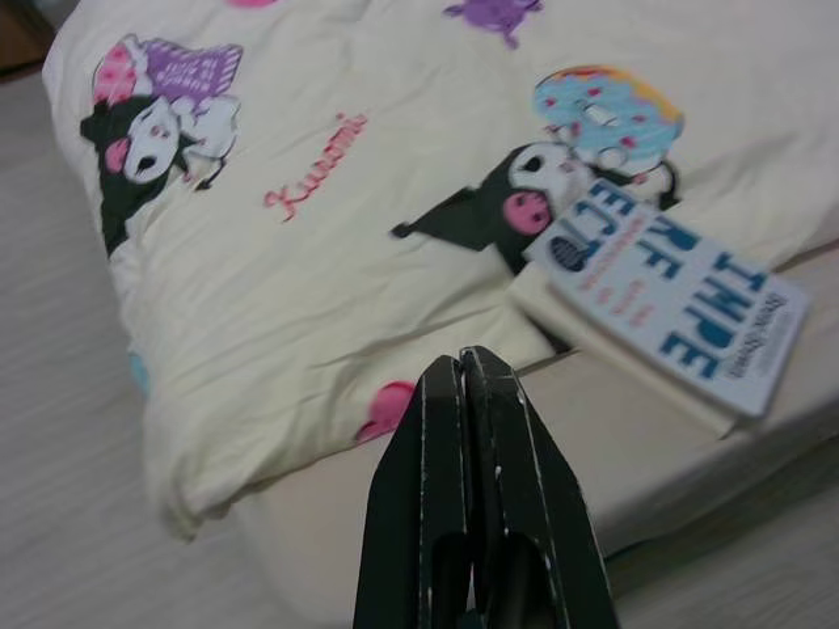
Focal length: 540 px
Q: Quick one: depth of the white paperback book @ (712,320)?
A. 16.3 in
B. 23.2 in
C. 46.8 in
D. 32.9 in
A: A.
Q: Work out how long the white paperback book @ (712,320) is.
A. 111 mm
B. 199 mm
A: B.
